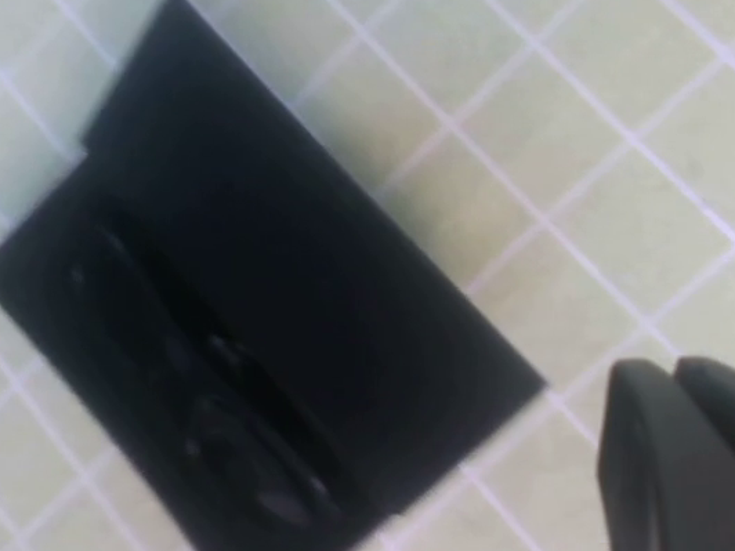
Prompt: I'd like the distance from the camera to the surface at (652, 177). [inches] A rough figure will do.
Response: ~12 inches.

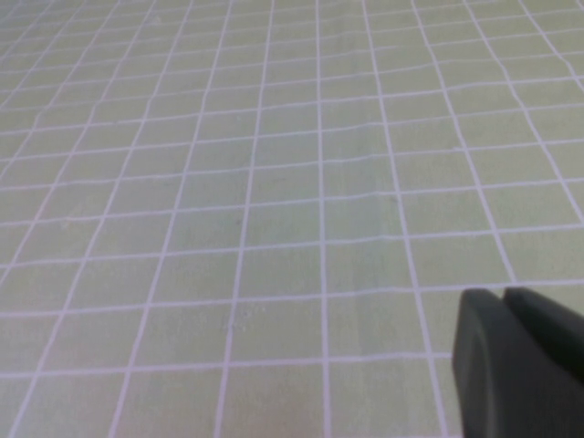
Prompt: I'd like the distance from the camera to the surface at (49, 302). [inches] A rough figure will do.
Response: ~14 inches.

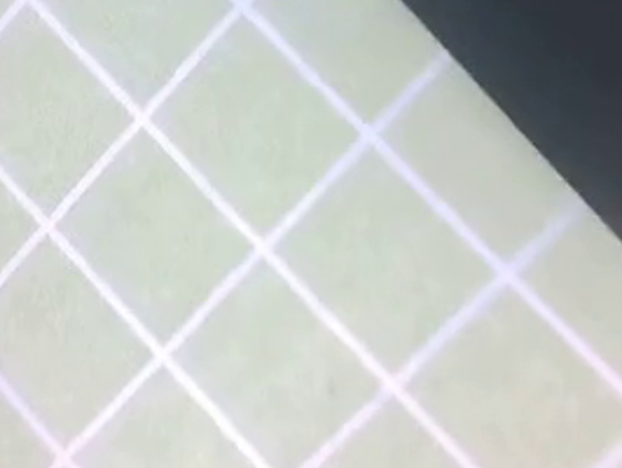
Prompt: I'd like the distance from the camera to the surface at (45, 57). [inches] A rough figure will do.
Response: ~15 inches.

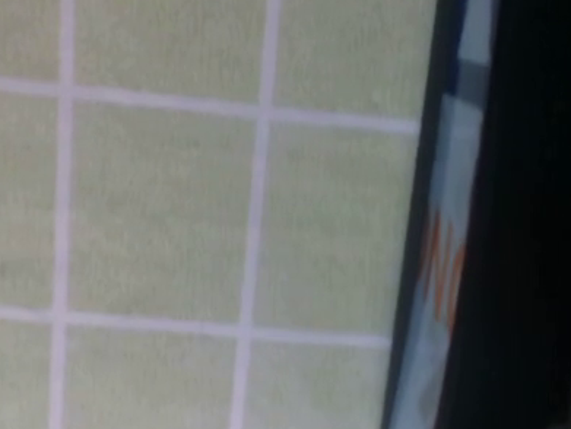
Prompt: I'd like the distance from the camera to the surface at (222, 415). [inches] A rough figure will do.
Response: ~8 inches.

